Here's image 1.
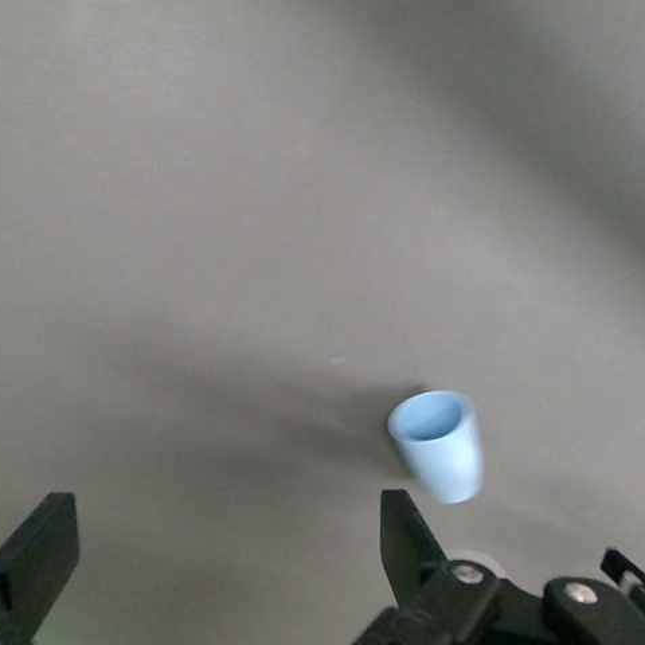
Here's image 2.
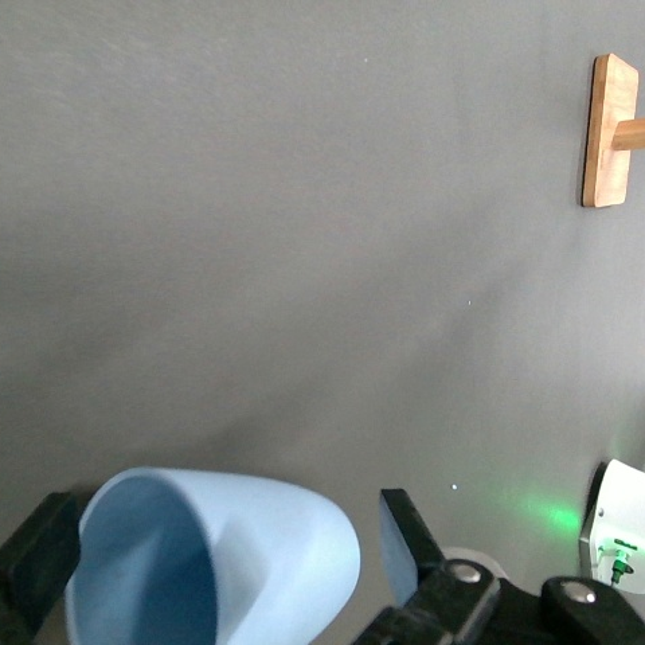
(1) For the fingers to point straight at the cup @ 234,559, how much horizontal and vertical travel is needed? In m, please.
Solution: Right 0.001 metres; down 0.009 metres
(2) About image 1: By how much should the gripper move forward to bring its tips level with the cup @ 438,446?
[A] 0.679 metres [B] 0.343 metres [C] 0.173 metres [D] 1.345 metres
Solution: [B] 0.343 metres
